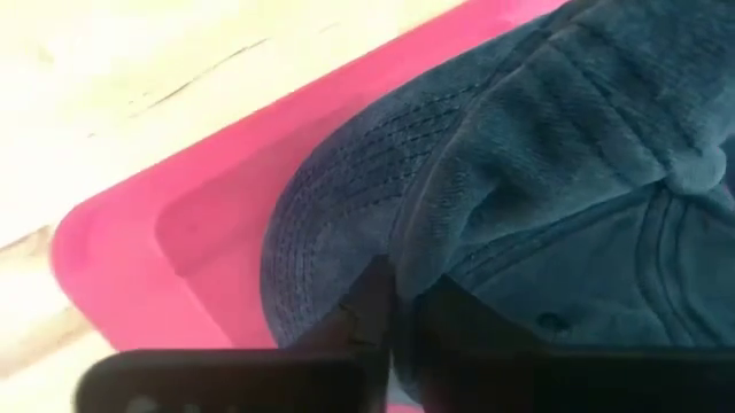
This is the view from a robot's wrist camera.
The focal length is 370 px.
Along the camera's viewing axis, the point at (232, 24) is 0.168 m out.
In camera coordinates, the point at (473, 260) has a depth of 0.113 m.
Seen from the camera, the point at (334, 320) lies at a depth of 0.066 m.
Measured from the camera, the point at (482, 238) is 0.102 m away.
The range from the camera to the point at (547, 85) is 0.091 m.
Measured from the camera, the point at (353, 332) is 0.062 m away.
From where the picture was taken, the point at (617, 152) is about 0.092 m away.
